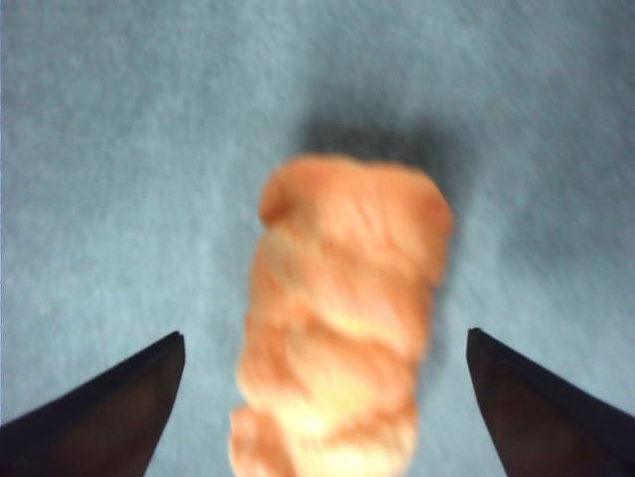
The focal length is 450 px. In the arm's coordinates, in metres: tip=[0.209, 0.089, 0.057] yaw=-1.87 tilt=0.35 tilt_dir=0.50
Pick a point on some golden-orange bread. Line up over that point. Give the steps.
Golden-orange bread: pixel (341, 319)
Where the gripper would land: (329, 344)
Gap right in the picture: about 0.005 m
Gap up in the picture: about 0.010 m
Picture right, in the arm's axes = (cos(yaw), sin(yaw)) = (cos(-1.87), sin(-1.87)) = (-0.295, -0.956)
Picture up, in the arm's axes = (-sin(yaw), cos(yaw)) = (0.956, -0.295)
Move = gap right * picture right + gap up * picture up = 0.005 * (-0.295, -0.956) + 0.010 * (0.956, -0.295) = (0.008, -0.008) m
New position = tip + move = (0.209, 0.089) + (0.008, -0.008) = (0.217, 0.081) m
Distance to move = sqrt(0.008^2 + (-0.008)^2) = 0.011 m
Lined up to begin with (within 0.02 m)? 0.011 < 0.02, so yes
